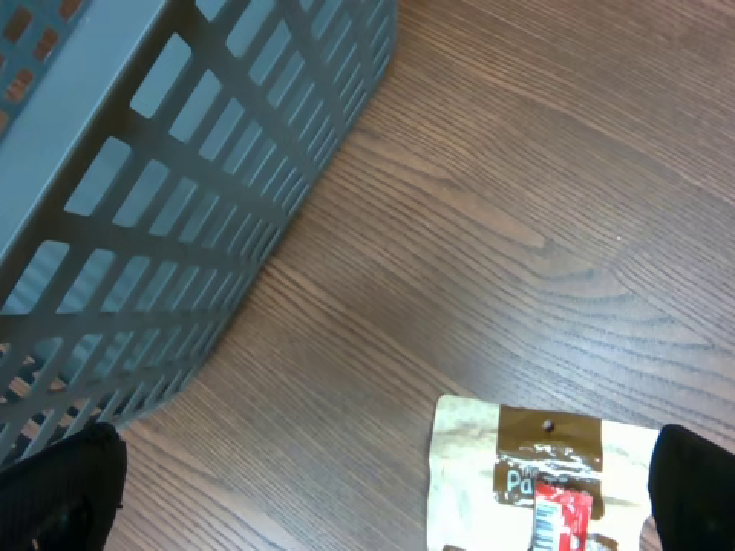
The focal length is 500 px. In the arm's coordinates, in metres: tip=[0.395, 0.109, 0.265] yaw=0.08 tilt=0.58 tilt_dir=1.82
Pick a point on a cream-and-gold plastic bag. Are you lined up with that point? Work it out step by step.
Cream-and-gold plastic bag: pixel (504, 446)
Spot straight below the gripper: (420, 365)
Offset right in the picture ≈ 0.058 m
Offset up in the picture ≈ -0.053 m
Picture right, in the arm's axes = (cos(yaw), sin(yaw)) = (cos(0.08), sin(0.08)) = (0.997, 0.080)
Picture up, in the arm's axes = (-sin(yaw), cos(yaw)) = (-0.080, 0.997)
Move = offset right × picture right + offset up × picture up = 0.058 × (0.997, 0.080) + (-0.053) × (-0.080, 0.997) = (0.062, -0.048) m
Target = tip + move = (0.395, 0.109) + (0.062, -0.048) = (0.457, 0.061) m
Distance to move = √(0.062² + (-0.048)²) = 0.078 m
Lined up (within 0.02 m)? 0.078 ≥ 0.02, so no
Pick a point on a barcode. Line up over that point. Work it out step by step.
Barcode: pixel (548, 518)
Spot straight below the gripper: (420, 365)
Offset right in the picture ≈ 0.082 m
Offset up in the picture ≈ -0.092 m
Picture right, in the arm's axes = (cos(yaw), sin(yaw)) = (cos(0.08), sin(0.08)) = (0.997, 0.080)
Picture up, in the arm's axes = (-sin(yaw), cos(yaw)) = (-0.080, 0.997)
Move = offset right × picture right + offset up × picture up = 0.082 × (0.997, 0.080) + (-0.092) × (-0.080, 0.997) = (0.089, -0.085) m
Target = tip + move = (0.395, 0.109) + (0.089, -0.085) = (0.484, 0.024) m
Distance to move = √(0.089² + (-0.085)²) = 0.123 m
Lined up to begin with (within 0.02 m)? 0.123 ≥ 0.02, so no
